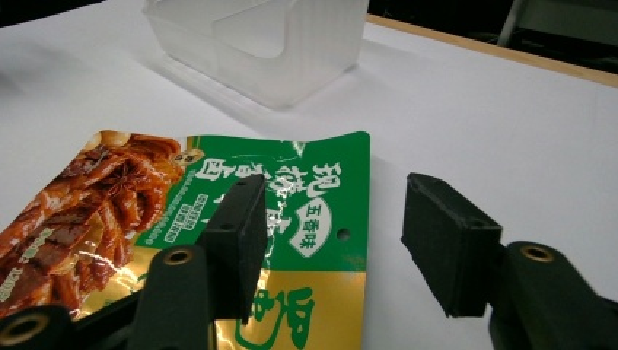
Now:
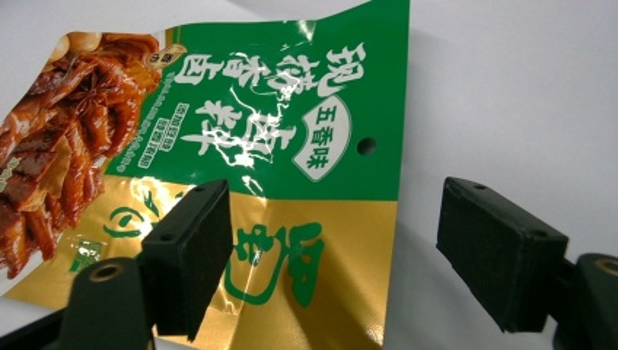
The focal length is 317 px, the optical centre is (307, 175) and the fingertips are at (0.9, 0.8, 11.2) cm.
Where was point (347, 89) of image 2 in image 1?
[328, 193]
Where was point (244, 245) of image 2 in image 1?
[252, 305]
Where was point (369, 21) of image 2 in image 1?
[343, 147]
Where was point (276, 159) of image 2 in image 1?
[276, 241]
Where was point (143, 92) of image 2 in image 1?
[168, 183]
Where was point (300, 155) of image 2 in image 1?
[295, 238]
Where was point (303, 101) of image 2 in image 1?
[296, 199]
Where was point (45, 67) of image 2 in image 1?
[78, 156]
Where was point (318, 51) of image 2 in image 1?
[306, 165]
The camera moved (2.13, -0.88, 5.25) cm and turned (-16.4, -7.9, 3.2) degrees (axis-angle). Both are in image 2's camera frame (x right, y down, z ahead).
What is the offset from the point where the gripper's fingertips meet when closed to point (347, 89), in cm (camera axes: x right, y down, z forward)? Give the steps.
Same point in image 1: (328, 193)
Lens distortion: small
Without the rotation = (328, 193) rotated by (16.4, 7.9, -3.2) degrees = (372, 98)
Disparity in x = 372 - 347 = 25 px
Pixels from centre = 372 - 307 = 65 px
Depth = (focal length * move right - pixels from centre * move ahead) / disparity = (317 * 2.13 - 65 * 5.25) / 25 = (675.21 - 341.25) / 25 = 333.96 / 25 = 13.4 cm
Right of the camera = (x - centre x) * depth / focal length = (347 - 307) * 13.4 / 317 = 1.7 cm
Down from the camera = (y - centre y) * depth / focal length = (89 - 175) * 13.4 / 317 = -3.6 cm
Offset = (right, down, depth) - fingertips = (1.7, -3.6, 13.4) - (0.9, 0.8, 11.2) = (0.8, -4.4, 2.2) cm
Between the fingers? no
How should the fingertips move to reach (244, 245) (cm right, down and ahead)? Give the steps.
Same point in image 1: (252, 305)
Lens distortion: small
Without the rotation = (252, 305) rotated by (16.4, 7.9, -3.2) degrees = (303, 208)
Disparity in x = 303 - 244 = 59 px
Pixels from centre = 303 - 307 = -4 px
Depth = (focal length * move right - pixels from centre * move ahead) / disparity = (317 * 2.13 - (-4) * 5.25) / 59 = (675.21 - (-21)) / 59 = 696.21 / 59 = 11.8 cm
Right of the camera = (x - centre x) * depth / focal length = (244 - 307) * 11.8 / 317 = -2.3 cm
Down from the camera = (y - centre y) * depth / focal length = (245 - 175) * 11.8 / 317 = 2.6 cm
Offset = (right, down, depth) - fingertips = (-2.3, 2.6, 11.8) - (0.9, 0.8, 11.2) = (-3.2, 1.8, 0.6) cm
Between the fingers? no
